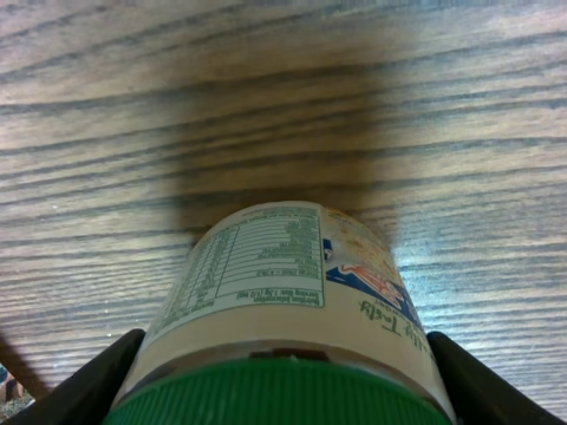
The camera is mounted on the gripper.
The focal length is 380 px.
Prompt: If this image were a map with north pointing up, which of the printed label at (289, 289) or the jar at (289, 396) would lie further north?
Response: the printed label

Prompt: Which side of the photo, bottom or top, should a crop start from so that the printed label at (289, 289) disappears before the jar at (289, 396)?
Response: top

